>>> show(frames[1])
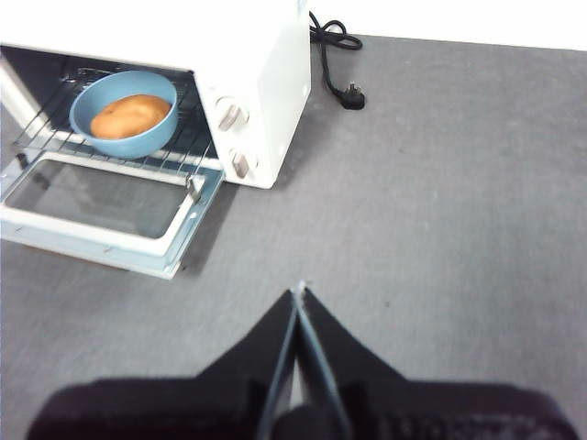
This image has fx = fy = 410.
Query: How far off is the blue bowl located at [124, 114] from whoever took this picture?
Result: 463 mm
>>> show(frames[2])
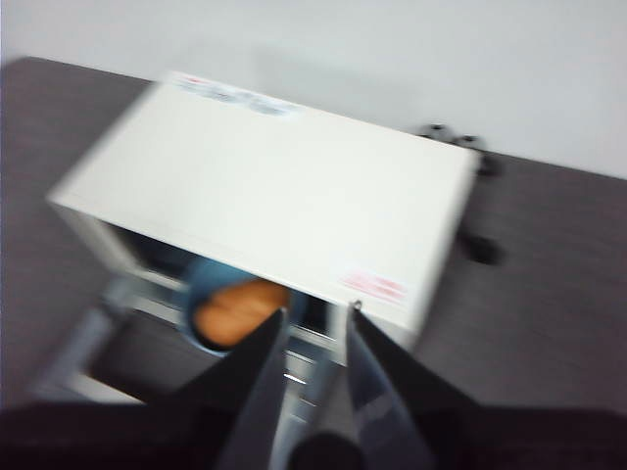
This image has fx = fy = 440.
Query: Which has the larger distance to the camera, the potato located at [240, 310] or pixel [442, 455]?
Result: the potato located at [240, 310]
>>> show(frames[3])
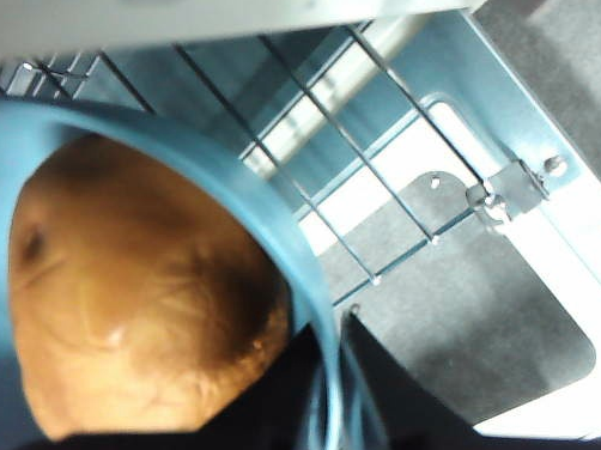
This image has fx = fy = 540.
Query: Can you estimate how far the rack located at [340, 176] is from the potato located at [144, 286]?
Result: 114 mm
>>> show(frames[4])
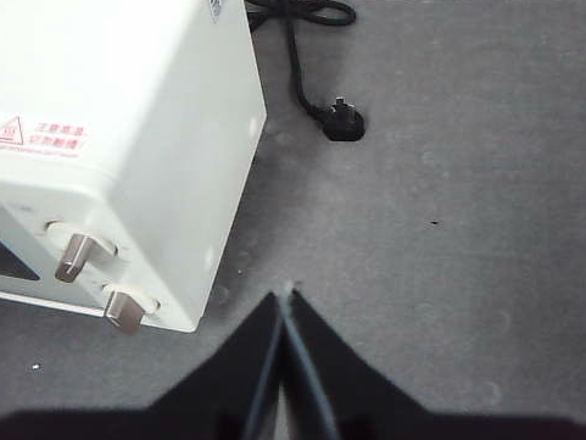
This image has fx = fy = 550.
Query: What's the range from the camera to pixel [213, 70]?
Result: 336 mm
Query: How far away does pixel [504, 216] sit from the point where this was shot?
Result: 440 mm
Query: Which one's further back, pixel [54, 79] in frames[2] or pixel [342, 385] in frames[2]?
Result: pixel [54, 79] in frames[2]
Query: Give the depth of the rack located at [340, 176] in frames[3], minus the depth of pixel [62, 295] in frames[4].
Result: -174 mm
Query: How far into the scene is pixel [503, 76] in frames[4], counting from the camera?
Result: 515 mm
